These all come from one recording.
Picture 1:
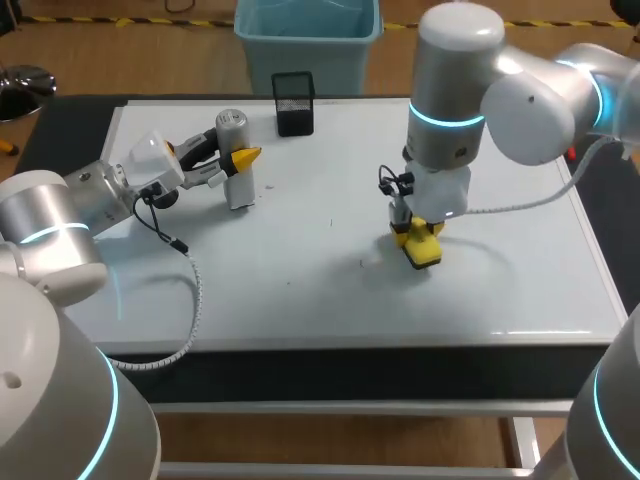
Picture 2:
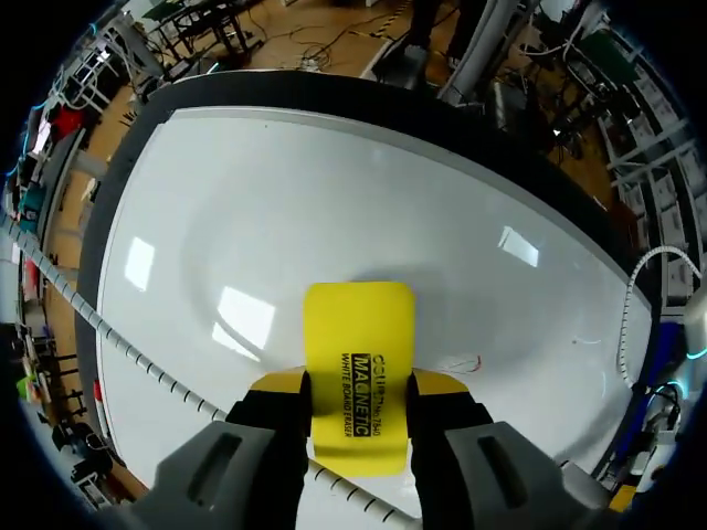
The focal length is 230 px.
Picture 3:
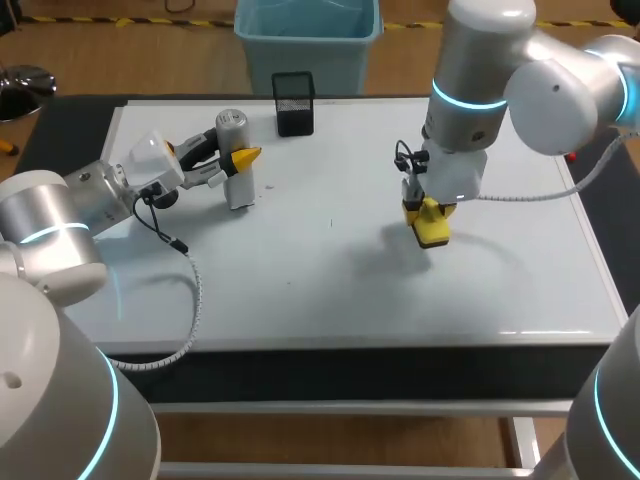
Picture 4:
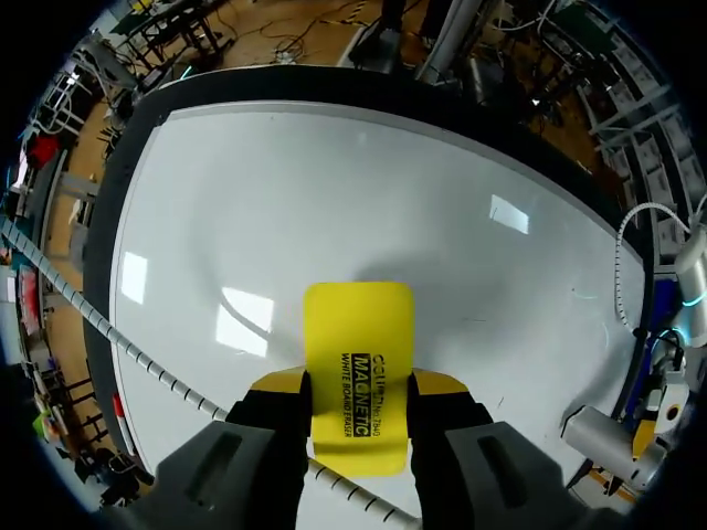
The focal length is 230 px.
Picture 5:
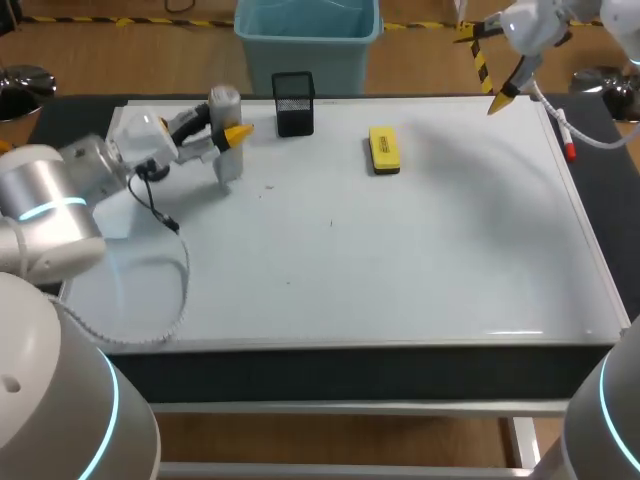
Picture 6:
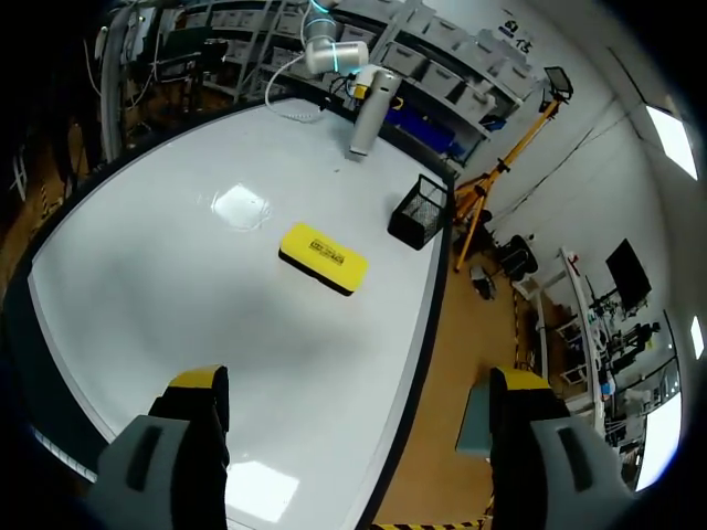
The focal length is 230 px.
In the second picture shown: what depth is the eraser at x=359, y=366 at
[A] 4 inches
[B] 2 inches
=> A
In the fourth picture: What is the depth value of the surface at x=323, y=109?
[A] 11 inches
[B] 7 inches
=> B
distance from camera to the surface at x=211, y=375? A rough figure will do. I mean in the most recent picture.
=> 3 inches.
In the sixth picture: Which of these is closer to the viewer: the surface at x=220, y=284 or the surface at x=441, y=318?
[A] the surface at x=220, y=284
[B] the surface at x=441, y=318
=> A
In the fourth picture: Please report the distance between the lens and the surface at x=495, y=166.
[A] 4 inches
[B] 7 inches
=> B
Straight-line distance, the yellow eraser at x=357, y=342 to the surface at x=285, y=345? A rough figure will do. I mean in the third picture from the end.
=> 4 inches.
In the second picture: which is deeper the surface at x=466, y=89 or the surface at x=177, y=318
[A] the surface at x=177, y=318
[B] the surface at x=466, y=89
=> B
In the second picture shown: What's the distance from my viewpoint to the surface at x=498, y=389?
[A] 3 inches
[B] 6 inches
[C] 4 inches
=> B
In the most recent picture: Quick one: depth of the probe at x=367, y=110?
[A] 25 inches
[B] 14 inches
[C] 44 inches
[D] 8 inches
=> B
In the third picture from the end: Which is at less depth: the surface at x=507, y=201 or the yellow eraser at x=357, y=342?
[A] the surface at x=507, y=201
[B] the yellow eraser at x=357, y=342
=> B
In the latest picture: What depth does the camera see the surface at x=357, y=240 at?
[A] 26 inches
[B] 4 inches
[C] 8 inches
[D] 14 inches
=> D
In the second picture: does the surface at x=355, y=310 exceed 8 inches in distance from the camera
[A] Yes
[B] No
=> B
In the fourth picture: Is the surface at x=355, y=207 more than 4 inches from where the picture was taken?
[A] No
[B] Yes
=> B
